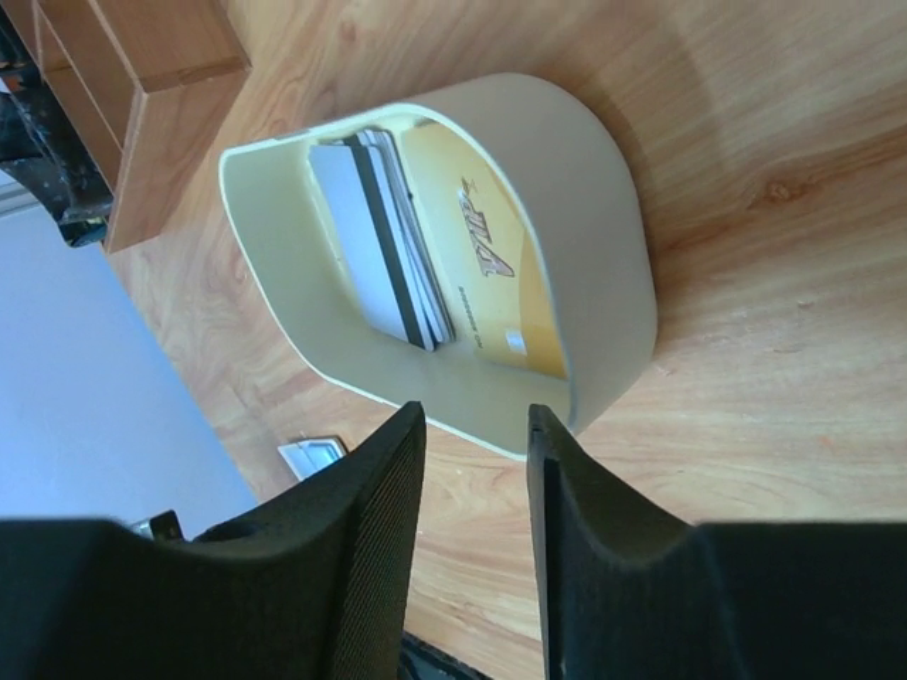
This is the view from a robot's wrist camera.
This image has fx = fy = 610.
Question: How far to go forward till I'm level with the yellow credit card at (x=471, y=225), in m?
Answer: Roughly 0.076 meters ahead of the tips.

